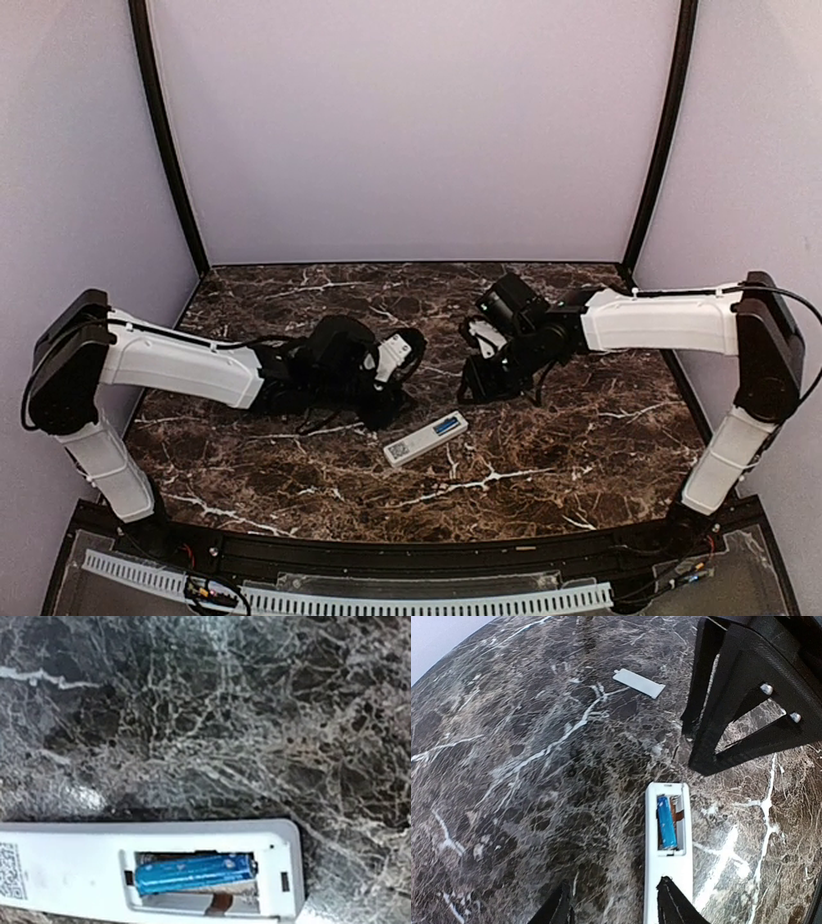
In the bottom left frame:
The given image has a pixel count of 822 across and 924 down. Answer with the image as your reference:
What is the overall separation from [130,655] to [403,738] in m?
0.105

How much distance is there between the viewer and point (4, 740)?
213 mm

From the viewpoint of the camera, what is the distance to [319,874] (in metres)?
0.161

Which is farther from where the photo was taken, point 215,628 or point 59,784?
point 59,784

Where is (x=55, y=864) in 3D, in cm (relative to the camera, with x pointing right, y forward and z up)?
(-6.0, 18.1, -3.8)

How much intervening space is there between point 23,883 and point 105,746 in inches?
2.71

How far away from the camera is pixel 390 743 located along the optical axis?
0.146 m

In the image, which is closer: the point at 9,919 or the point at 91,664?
the point at 91,664

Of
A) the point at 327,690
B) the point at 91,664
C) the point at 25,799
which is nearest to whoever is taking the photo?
the point at 327,690

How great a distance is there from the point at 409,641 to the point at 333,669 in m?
0.027

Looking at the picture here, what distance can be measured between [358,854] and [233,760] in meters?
0.055

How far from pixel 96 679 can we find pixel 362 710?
0.342ft

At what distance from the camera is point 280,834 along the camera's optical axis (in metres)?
0.148

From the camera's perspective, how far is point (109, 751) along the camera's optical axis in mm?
189

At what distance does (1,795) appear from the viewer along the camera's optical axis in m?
0.218

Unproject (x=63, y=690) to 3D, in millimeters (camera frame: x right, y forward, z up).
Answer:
(-60, 195, 33)

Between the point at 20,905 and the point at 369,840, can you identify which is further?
the point at 20,905

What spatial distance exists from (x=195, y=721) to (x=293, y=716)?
0.036 metres

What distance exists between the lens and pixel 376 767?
0.148 meters

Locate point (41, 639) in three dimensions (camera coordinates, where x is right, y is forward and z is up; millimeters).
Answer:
(-73, 197, 57)

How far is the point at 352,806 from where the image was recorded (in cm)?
15.3

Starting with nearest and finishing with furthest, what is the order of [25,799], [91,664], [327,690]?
[327,690] < [91,664] < [25,799]

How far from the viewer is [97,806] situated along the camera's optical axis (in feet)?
0.638
